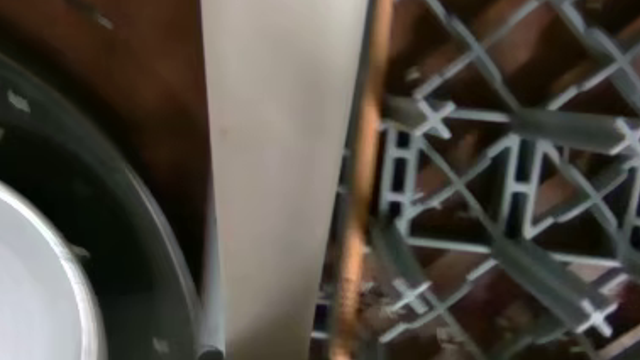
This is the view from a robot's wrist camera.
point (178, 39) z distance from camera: 247 millimeters
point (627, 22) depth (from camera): 231 millimeters
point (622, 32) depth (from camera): 231 millimeters
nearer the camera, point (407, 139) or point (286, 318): point (286, 318)
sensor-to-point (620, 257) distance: 242 millimeters
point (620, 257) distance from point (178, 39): 212 millimeters
